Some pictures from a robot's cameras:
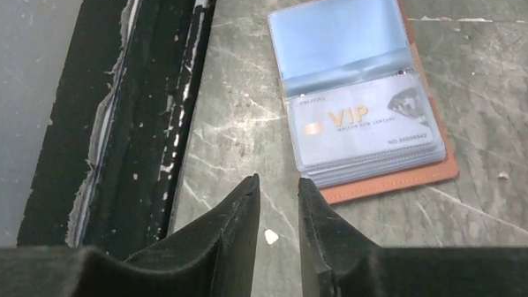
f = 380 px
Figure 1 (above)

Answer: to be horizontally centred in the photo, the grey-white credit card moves left.
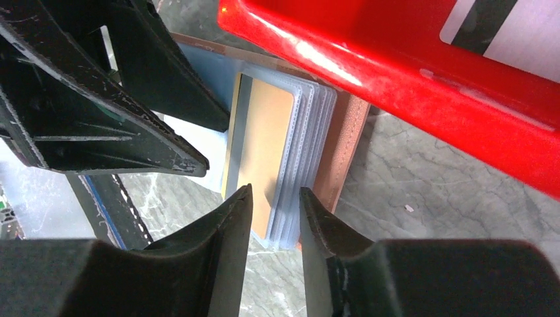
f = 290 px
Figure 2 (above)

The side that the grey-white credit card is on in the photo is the right.
